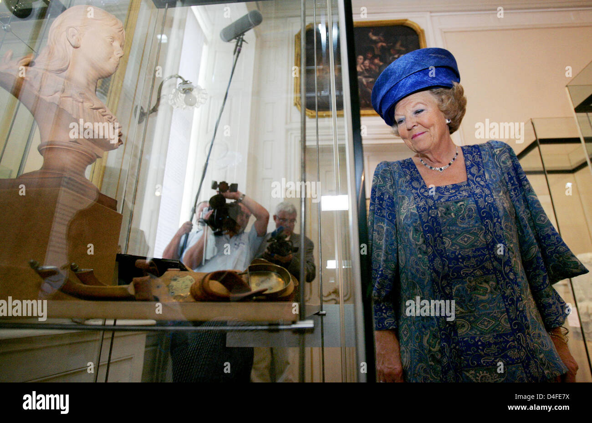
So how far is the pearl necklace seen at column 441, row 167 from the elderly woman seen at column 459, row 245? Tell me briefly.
Just about 0.266 metres.
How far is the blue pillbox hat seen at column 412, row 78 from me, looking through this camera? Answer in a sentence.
It's about 1.148 metres away.
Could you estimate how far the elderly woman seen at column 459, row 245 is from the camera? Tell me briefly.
1.028 metres, roughly.
